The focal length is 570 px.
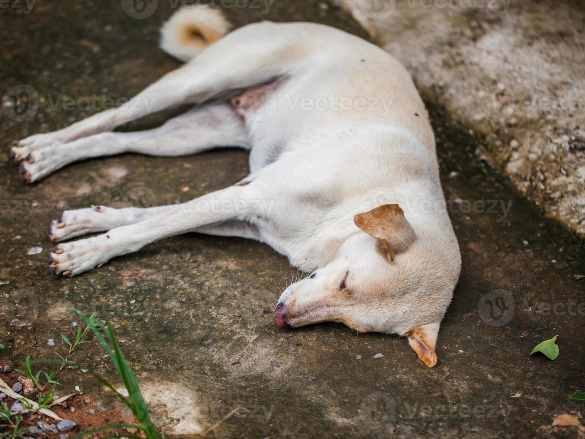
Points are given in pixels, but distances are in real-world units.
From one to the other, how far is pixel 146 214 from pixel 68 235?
48 cm

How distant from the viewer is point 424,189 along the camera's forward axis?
3425mm

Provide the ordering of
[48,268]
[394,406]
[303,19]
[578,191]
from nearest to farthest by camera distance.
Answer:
[394,406]
[48,268]
[578,191]
[303,19]

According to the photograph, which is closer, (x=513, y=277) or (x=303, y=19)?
(x=513, y=277)

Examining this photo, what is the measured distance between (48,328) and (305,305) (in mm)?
1313

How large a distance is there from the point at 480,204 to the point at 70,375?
9.48 feet

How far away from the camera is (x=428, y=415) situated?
2633 millimetres

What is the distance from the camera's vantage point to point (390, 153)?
3.44 m

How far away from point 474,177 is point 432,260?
5.06ft

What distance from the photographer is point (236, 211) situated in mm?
3402

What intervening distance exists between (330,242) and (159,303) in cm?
101

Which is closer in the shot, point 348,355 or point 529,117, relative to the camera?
point 348,355

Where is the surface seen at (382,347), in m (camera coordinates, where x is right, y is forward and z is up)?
(0.47, 2.99, -0.67)

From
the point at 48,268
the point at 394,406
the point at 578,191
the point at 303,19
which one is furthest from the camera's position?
the point at 303,19

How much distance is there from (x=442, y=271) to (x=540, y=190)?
60.5 inches

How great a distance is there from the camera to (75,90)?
15.7 ft

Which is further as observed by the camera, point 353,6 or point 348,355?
point 353,6

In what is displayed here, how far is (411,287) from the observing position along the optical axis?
2.90m

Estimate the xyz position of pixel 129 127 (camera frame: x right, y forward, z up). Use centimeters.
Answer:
(-130, 454, 73)

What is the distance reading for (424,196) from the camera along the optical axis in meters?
3.38

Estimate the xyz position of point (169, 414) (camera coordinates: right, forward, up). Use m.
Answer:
(-0.54, 2.53, -0.86)

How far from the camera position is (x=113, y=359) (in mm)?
2347

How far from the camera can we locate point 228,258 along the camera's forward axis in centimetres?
352
